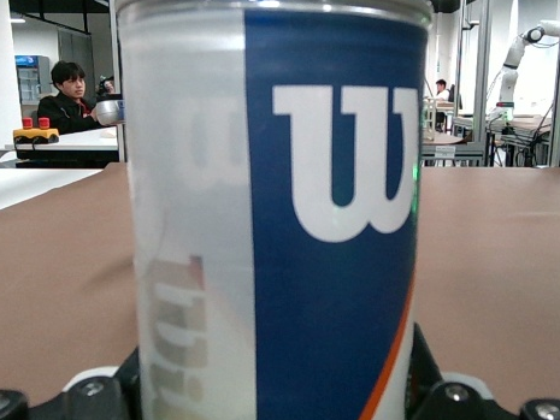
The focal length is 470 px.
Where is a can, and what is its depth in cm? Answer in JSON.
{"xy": [273, 84], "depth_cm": 8.4}
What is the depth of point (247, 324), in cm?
9.2
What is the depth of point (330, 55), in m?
0.085
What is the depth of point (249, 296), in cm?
9.1
